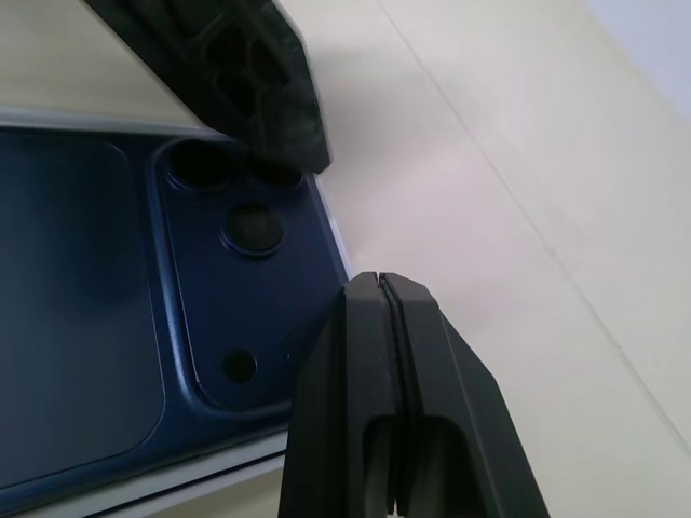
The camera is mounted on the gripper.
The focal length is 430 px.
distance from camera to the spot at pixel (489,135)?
24 cm
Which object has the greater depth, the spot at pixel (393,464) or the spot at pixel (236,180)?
the spot at pixel (236,180)
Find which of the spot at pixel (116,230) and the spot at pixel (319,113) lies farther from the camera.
the spot at pixel (319,113)
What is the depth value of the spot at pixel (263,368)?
9 cm
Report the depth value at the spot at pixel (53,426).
7 cm
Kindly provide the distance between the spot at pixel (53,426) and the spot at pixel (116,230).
4 cm
